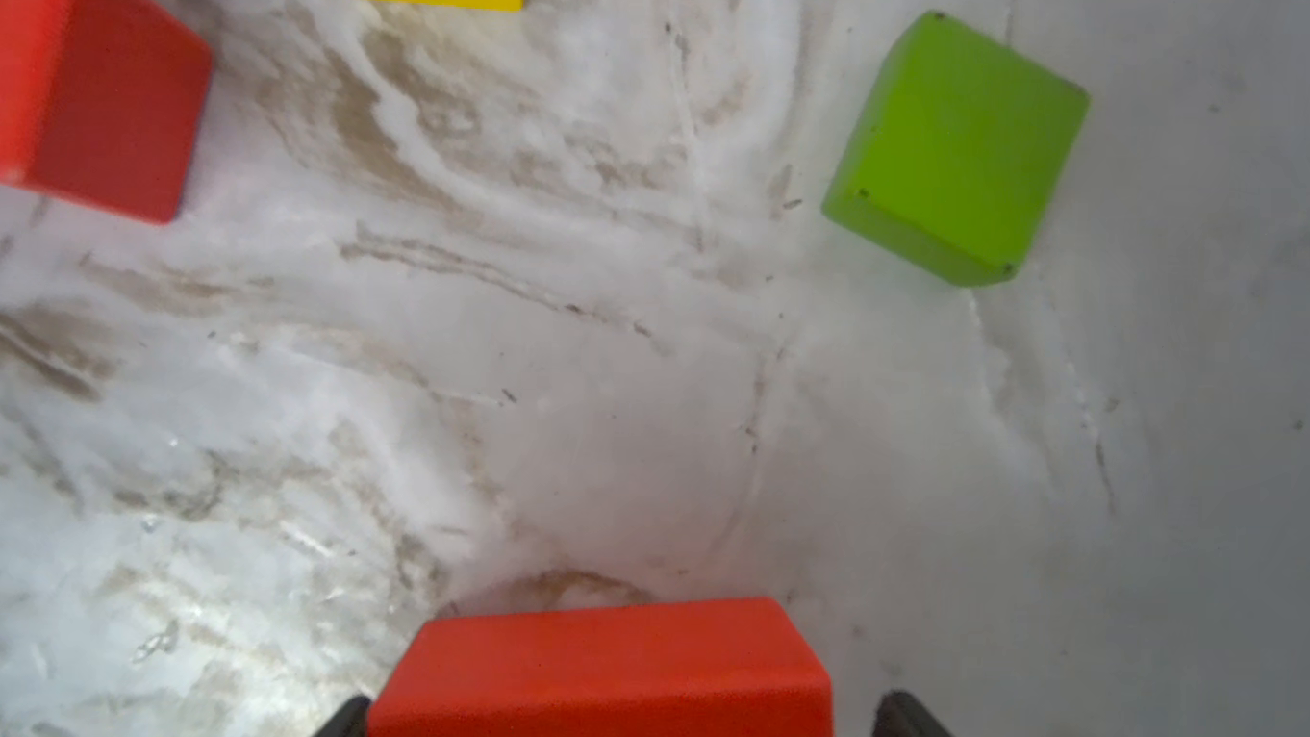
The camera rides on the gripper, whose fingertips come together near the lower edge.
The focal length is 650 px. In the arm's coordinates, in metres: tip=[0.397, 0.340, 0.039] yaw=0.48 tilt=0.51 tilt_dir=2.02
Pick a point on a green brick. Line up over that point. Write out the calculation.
Green brick: at (968, 126)
Where the gripper would land: (623, 730)
Error right in the image ≈ 0.053 m
Error up in the image ≈ 0.084 m
Image right, in the arm's axes = (cos(yaw), sin(yaw)) = (cos(0.48), sin(0.48)) = (0.887, 0.462)
Image up, in the arm's axes = (-sin(yaw), cos(yaw)) = (-0.462, 0.887)
Move = error right × image right + error up × image up = 0.053 × (0.887, 0.462) + 0.084 × (-0.462, 0.887) = (0.008, 0.099) m
Goal = tip + move = (0.397, 0.340) + (0.008, 0.099) = (0.405, 0.439) m
Length of the move = √(0.008² + 0.099²) = 0.099 m
Lined up before the move (within 0.02 m)? 0.099 ≥ 0.02, so no
